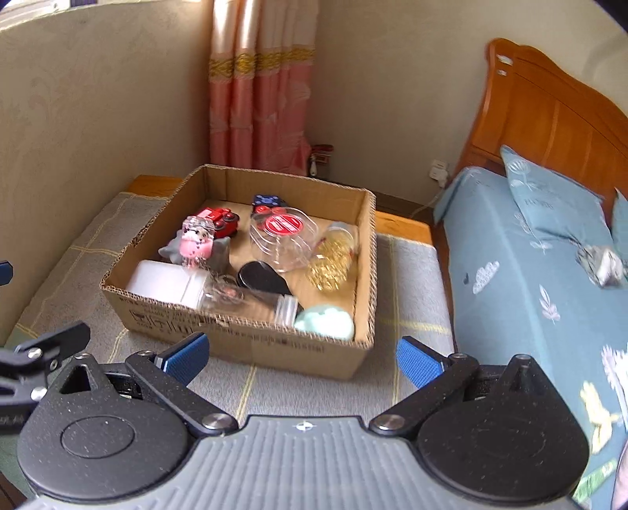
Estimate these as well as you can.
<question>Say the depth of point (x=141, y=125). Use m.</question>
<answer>Approximately 0.465 m.</answer>
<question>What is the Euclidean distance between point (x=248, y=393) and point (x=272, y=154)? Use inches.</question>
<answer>Approximately 30.4 in.</answer>
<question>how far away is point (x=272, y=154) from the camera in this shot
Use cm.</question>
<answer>Approximately 86.6 cm.</answer>
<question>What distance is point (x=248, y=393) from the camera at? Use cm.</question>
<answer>Approximately 26.2 cm.</answer>
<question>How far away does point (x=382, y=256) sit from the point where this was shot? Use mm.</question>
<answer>Approximately 413 mm.</answer>
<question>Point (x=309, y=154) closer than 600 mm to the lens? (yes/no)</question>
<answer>No.</answer>
